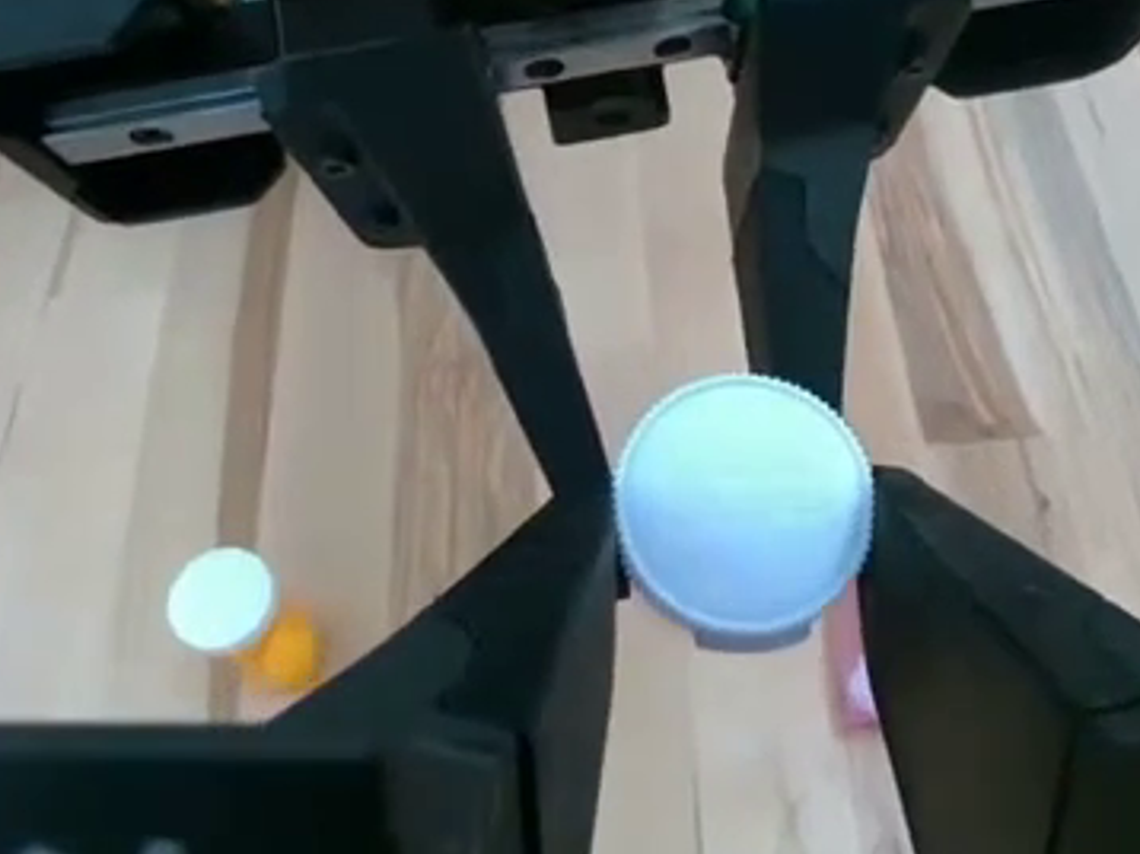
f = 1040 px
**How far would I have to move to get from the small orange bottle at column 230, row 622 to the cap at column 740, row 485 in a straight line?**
I'd say 0.200m.

